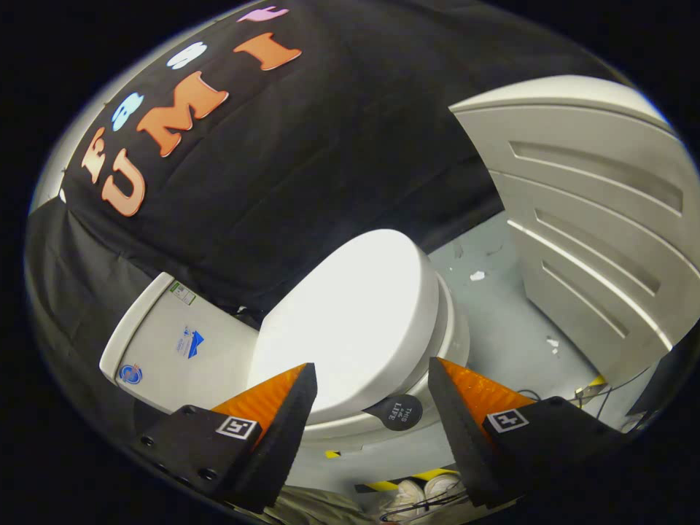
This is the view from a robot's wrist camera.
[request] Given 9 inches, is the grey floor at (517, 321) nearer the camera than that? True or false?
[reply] False.
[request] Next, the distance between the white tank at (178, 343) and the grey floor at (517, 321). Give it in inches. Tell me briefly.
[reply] About 34.9 inches apart.
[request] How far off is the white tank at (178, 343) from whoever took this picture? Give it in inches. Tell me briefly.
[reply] Somewhere near 15.6 inches.
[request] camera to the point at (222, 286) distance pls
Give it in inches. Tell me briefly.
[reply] 44.3 inches, roughly.
